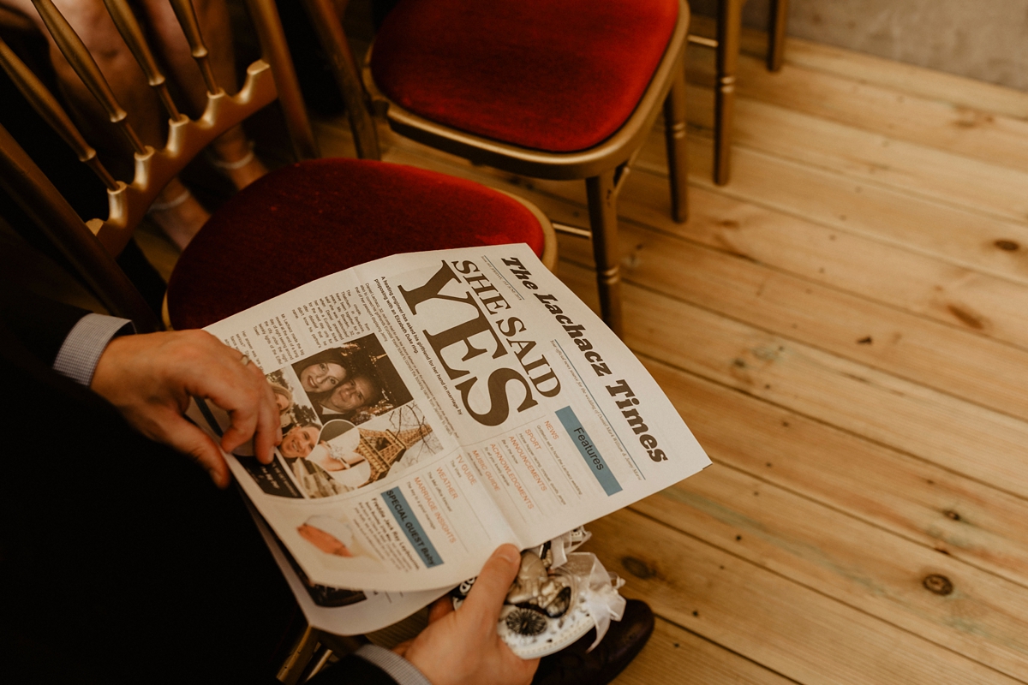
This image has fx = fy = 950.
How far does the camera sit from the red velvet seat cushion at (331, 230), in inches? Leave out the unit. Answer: 38
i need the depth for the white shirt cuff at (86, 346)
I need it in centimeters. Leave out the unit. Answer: 79
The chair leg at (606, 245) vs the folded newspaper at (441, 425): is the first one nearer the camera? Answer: no
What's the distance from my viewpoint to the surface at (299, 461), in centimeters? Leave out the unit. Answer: 78
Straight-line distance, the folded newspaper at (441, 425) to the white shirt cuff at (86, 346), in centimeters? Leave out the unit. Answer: 30
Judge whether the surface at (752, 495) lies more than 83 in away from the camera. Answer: no
